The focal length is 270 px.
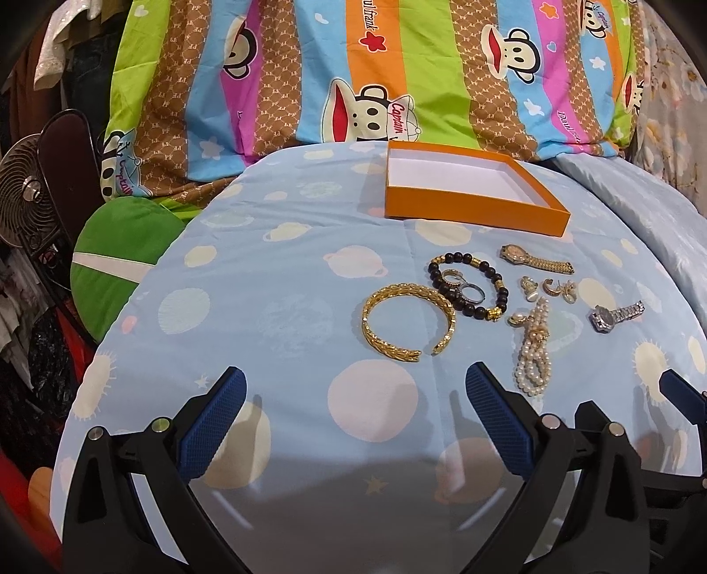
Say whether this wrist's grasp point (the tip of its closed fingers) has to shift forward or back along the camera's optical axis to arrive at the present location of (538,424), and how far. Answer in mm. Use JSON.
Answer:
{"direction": "back", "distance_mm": 68}

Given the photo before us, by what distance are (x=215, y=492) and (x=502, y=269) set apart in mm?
250

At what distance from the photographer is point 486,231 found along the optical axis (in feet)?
0.80

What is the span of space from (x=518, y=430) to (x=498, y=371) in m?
0.08

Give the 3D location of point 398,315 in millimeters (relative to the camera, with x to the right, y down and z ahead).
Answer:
(29, 18, 174)

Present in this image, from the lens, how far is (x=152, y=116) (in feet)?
1.21

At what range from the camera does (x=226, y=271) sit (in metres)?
0.21

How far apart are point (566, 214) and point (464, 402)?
239mm

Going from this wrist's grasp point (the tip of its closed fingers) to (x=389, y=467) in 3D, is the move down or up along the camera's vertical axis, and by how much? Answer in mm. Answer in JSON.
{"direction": "down", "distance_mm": 50}

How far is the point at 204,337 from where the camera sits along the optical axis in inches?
6.43

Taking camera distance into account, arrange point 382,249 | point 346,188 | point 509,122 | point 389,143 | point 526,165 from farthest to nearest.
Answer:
point 509,122 > point 526,165 > point 389,143 > point 346,188 > point 382,249

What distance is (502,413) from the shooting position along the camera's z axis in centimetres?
7.6

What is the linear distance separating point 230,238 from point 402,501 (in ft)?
0.84

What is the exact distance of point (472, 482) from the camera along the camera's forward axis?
9.6 cm

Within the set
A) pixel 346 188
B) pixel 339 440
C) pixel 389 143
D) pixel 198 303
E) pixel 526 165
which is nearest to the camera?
pixel 339 440

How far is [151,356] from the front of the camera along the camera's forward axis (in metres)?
0.15

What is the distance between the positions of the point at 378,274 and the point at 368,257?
0.02m

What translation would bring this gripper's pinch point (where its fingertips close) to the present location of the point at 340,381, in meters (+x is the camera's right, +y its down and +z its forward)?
(-0.007, 0.017, 0.012)

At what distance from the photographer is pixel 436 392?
0.13m

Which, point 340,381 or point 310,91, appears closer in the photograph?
point 340,381

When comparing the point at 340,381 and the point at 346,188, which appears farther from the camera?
the point at 346,188

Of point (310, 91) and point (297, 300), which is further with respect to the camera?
point (310, 91)

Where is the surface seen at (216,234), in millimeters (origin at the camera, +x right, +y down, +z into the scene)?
(-143, -55, 257)

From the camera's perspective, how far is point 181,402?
12.8cm

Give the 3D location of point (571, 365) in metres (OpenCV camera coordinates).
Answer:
(0.144, 0.052, 0.132)

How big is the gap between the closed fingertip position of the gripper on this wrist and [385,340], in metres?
0.04

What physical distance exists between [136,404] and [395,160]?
1.423ft
